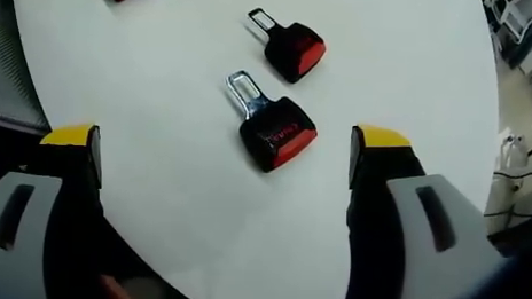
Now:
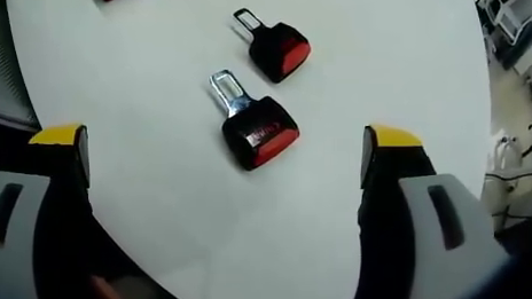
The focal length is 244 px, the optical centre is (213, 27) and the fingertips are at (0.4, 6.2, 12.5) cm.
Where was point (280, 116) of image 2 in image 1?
[298, 117]
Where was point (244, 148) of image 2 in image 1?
[263, 150]
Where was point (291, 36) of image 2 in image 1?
[307, 36]
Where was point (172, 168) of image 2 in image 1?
[188, 170]
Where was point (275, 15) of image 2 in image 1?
[289, 15]
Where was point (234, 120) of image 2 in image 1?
[252, 122]
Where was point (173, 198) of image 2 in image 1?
[189, 200]
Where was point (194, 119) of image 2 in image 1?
[210, 121]
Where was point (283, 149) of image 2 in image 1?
[301, 150]
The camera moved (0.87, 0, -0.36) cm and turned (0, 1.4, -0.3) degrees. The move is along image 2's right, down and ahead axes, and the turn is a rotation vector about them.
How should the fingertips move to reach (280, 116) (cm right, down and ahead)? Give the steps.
Match in image 1: (298, 117)
Lens distortion: too large to triangulate
Depth ≈ 18.4 cm
Right of the camera ≈ 5.4 cm
Down from the camera ≈ 7.2 cm
From the fingertips = (right, down, depth) − fingertips = (5.4, 7.2, 18.4) − (0.4, 6.2, 12.5) = (5.0, 1.0, 5.9) cm
Between the fingers? no
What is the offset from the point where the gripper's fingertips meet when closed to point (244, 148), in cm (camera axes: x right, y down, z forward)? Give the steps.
Match in image 1: (263, 150)
Lens distortion: too large to triangulate
Depth ≈ 16.9 cm
Right of the camera ≈ 2.4 cm
Down from the camera ≈ 9.3 cm
From the fingertips = (right, down, depth) − fingertips = (2.4, 9.3, 16.9) − (0.4, 6.2, 12.5) = (2.0, 3.1, 4.4) cm
Between the fingers? no
